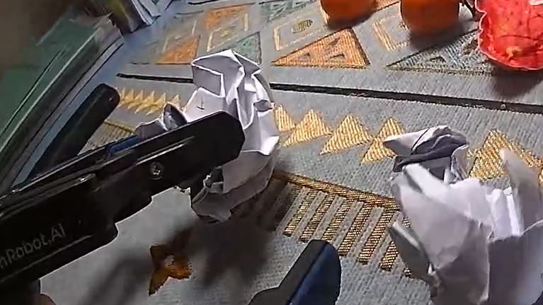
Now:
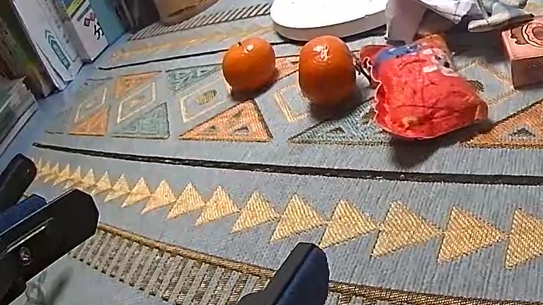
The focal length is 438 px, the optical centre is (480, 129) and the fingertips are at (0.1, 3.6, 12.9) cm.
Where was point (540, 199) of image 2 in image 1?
out of view
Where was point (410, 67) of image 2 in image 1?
out of view
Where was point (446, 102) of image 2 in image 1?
out of view
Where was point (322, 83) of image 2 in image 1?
[423, 12]
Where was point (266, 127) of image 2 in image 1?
[363, 54]
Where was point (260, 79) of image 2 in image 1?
[358, 9]
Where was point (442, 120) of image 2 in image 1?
out of view
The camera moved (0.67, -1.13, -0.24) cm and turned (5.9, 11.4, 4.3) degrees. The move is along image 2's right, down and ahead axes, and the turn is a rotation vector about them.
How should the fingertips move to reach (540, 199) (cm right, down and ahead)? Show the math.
Same point in image 1: out of view, so can't triangulate
Depth: about 18.1 cm
Right of the camera = (x - centre x) * depth / focal length = (540 - 480) * 18.1 / 438 = 2.5 cm
Down from the camera = (y - centre y) * depth / focal length = (199 - 129) * 18.1 / 438 = 2.9 cm
From the fingertips = (right, down, depth) - fingertips = (2.5, 2.9, 18.1) - (0.1, 3.6, 12.9) = (2.4, -0.7, 5.2) cm
Would the fingertips close on that exact spot? no
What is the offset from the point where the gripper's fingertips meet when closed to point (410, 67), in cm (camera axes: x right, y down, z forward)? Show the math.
Same point in image 1: out of view, so can't triangulate
Depth: about 22.4 cm
Right of the camera = (x - centre x) * depth / focal length = (410 - 480) * 22.4 / 438 = -3.6 cm
Down from the camera = (y - centre y) * depth / focal length = (67 - 129) * 22.4 / 438 = -3.2 cm
From the fingertips = (right, down, depth) - fingertips = (-3.6, -3.2, 22.4) - (0.1, 3.6, 12.9) = (-3.7, -6.8, 9.5) cm
Would the fingertips close on that exact spot? no
